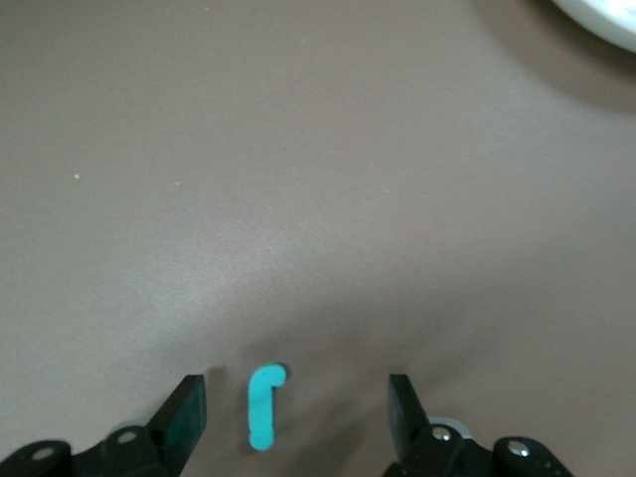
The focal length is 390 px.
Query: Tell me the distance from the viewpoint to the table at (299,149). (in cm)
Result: About 18.3 centimetres.
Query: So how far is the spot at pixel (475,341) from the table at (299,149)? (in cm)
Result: Around 12.1 centimetres.
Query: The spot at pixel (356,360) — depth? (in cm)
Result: About 17.1 centimetres from the camera.
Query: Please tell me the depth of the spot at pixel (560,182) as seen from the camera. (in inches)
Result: It's about 7.6 inches away.
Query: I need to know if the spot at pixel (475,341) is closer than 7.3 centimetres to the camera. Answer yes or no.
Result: No.
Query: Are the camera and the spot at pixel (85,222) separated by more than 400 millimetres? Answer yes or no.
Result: No.
